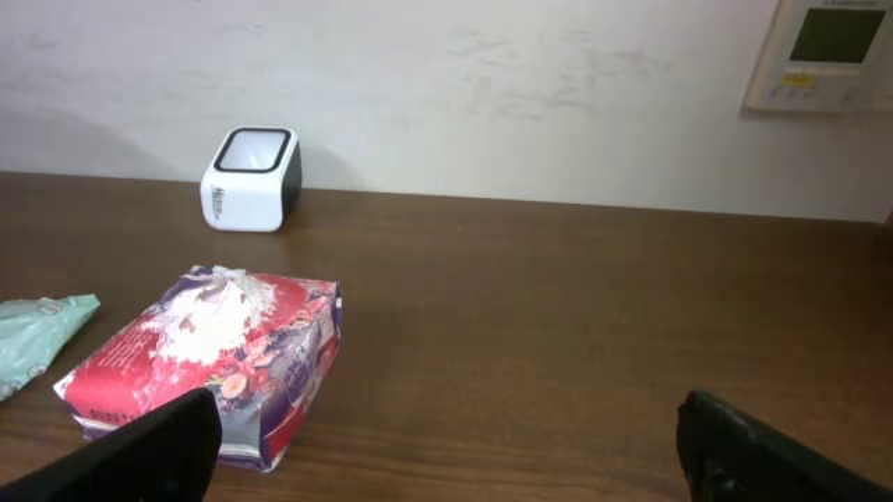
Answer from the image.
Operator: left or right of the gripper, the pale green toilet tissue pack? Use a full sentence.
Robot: With respect to the fingers, the pale green toilet tissue pack is located on the left.
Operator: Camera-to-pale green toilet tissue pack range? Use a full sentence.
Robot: The z-distance from the camera to the pale green toilet tissue pack is 33 centimetres.
